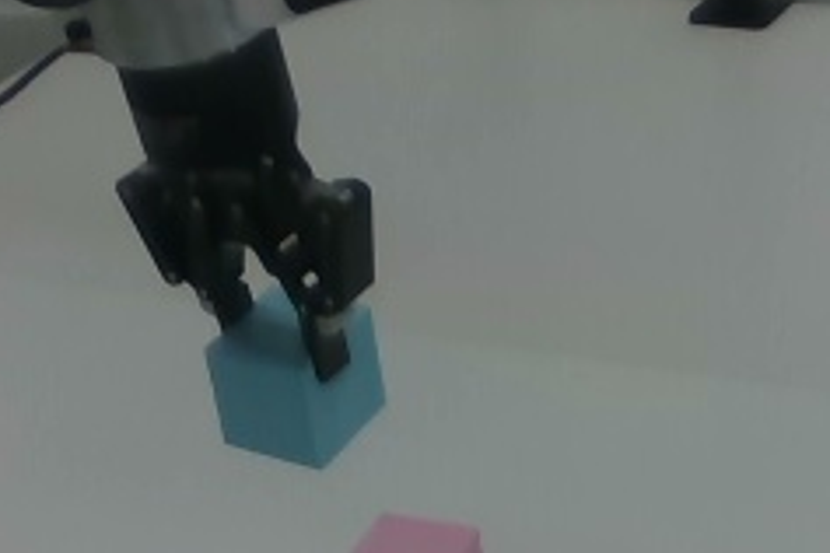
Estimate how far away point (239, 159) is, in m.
0.951
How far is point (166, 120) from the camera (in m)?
0.943
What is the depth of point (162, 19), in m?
0.906
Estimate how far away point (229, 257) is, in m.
1.043
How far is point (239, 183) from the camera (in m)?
0.978
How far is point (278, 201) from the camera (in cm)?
97.0
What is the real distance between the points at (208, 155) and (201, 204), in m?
0.047
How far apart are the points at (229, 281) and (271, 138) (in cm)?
10.9
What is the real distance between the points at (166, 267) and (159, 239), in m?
0.016
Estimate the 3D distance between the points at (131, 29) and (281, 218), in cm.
11.6
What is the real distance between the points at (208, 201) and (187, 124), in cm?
6.0
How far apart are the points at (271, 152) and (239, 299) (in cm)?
11.2
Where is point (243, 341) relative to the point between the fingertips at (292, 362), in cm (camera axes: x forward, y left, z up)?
0.7, 2.5, 1.1
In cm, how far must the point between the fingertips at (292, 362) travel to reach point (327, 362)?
3.3
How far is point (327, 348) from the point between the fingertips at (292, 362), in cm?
3.8
